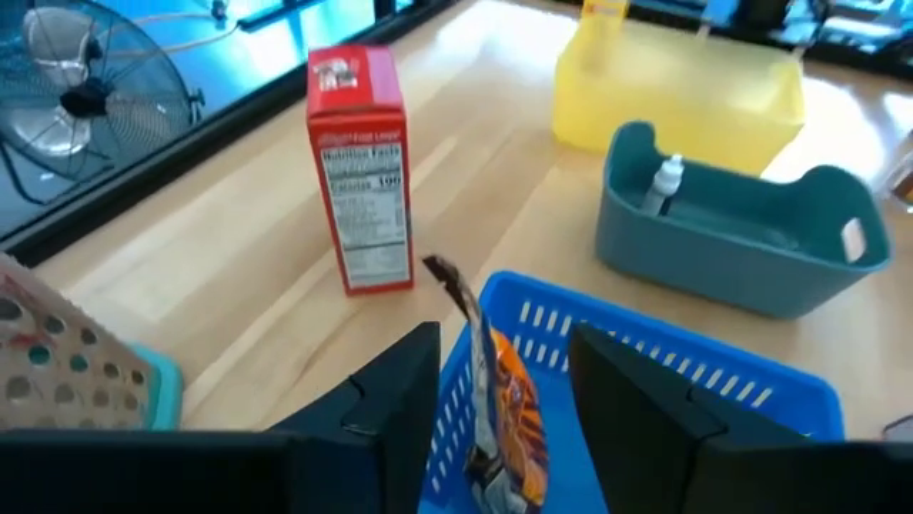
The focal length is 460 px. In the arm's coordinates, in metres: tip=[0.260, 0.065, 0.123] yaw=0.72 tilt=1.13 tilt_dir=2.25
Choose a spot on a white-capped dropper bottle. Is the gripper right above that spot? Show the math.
White-capped dropper bottle: pixel (666, 179)
Going straight down, the gripper lands at: (490, 397)
Offset right in the picture ≈ 0.133 m
Offset up in the picture ≈ 0.192 m
Picture right, in the arm's axes = (cos(yaw), sin(yaw)) = (cos(0.72), sin(0.72)) = (0.752, 0.659)
Picture up, in the arm's axes = (-sin(yaw), cos(yaw)) = (-0.659, 0.752)
Move = offset right × picture right + offset up × picture up = 0.133 × (0.752, 0.659) + 0.192 × (-0.659, 0.752) = (-0.027, 0.232) m
Target = tip + move = (0.260, 0.065) + (-0.027, 0.232) = (0.233, 0.297) m
Length of the move = √((-0.027)² + 0.232²) = 0.234 m
Lined up (within 0.02 m)? 0.234 ≥ 0.02, so no
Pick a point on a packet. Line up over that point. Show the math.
Packet: pixel (505, 469)
Going straight down, the gripper lands at: (490, 397)
Offset right in the picture ≈ 0.006 m
Offset up in the picture ≈ -0.012 m
Picture right, in the arm's axes = (cos(yaw), sin(yaw)) = (cos(0.72), sin(0.72)) = (0.752, 0.659)
Picture up, in the arm's axes = (-sin(yaw), cos(yaw)) = (-0.659, 0.752)
Move = offset right × picture right + offset up × picture up = 0.006 × (0.752, 0.659) + (-0.012) × (-0.659, 0.752) = (0.012, -0.005) m
Target = tip + move = (0.260, 0.065) + (0.012, -0.005) = (0.272, 0.060) m
Length of the move = √(0.012² + (-0.005)²) = 0.013 m
Lined up already (within 0.02 m)? 0.013 < 0.02, so yes
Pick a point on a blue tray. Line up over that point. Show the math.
Blue tray: pixel (534, 309)
Going straight down, the gripper lands at: (490, 397)
Offset right in the picture ≈ 0.032 m
Offset up in the picture ≈ 0.079 m
Picture right, in the arm's axes = (cos(yaw), sin(yaw)) = (cos(0.72), sin(0.72)) = (0.752, 0.659)
Picture up, in the arm's axes = (-sin(yaw), cos(yaw)) = (-0.659, 0.752)
Move = offset right × picture right + offset up × picture up = 0.032 × (0.752, 0.659) + 0.079 × (-0.659, 0.752) = (-0.028, 0.080) m
Target = tip + move = (0.260, 0.065) + (-0.028, 0.080) = (0.232, 0.145) m
Length of the move = √((-0.028)² + 0.080²) = 0.085 m
Lined up already (within 0.02 m)? 0.085 ≥ 0.02, so no
